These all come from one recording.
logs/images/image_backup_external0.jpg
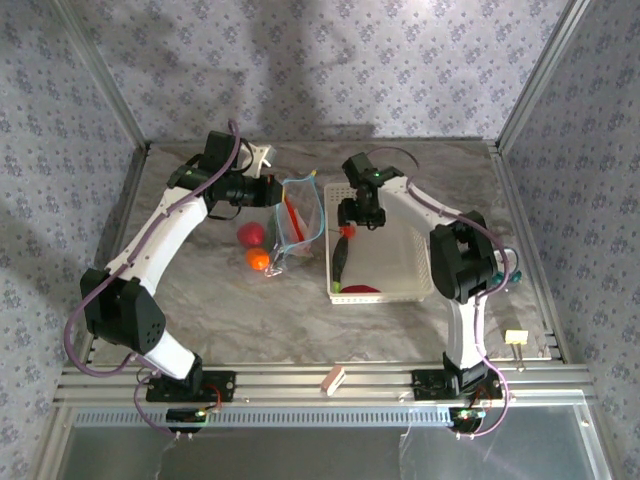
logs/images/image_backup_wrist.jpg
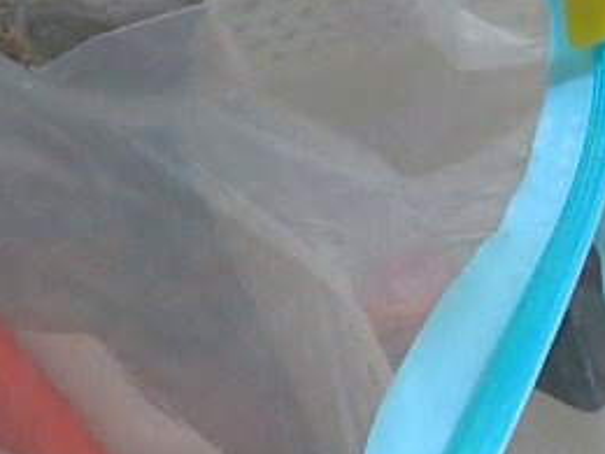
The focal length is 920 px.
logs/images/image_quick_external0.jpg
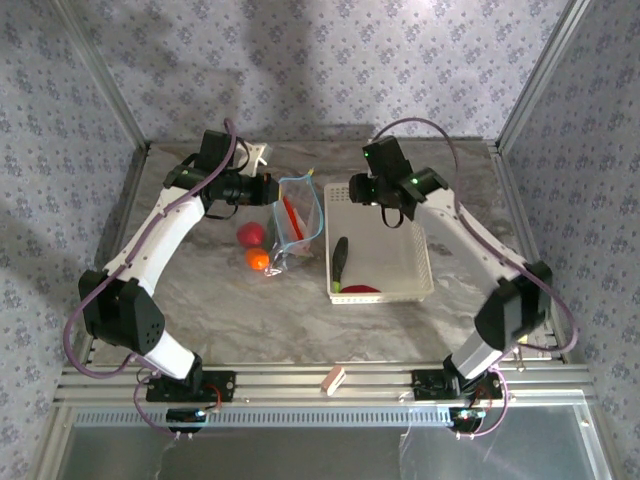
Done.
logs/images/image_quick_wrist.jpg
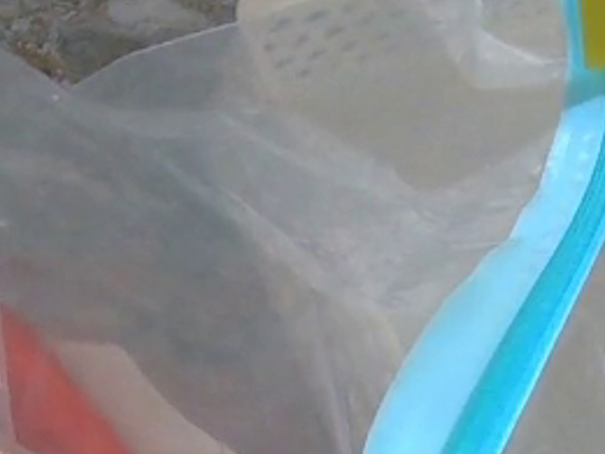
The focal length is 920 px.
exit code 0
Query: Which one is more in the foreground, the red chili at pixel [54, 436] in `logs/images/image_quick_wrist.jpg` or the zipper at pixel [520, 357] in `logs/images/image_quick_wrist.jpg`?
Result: The zipper.
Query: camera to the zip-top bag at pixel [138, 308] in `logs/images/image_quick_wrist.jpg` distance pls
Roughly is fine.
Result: 33cm.
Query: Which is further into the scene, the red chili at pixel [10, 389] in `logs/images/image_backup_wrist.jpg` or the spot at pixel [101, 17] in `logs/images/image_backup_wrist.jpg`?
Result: The spot at pixel [101, 17] in `logs/images/image_backup_wrist.jpg`.
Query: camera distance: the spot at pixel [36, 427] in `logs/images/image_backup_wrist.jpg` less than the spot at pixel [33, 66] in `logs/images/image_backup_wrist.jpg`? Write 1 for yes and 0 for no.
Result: 1
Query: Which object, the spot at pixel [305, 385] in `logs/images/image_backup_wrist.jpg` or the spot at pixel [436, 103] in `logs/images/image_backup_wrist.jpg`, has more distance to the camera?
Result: The spot at pixel [436, 103] in `logs/images/image_backup_wrist.jpg`.
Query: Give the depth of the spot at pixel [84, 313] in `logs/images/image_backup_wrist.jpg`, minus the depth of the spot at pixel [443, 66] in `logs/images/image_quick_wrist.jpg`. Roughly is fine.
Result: -9cm.
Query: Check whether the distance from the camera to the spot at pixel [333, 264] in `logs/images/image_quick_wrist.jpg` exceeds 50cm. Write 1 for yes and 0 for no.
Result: 0
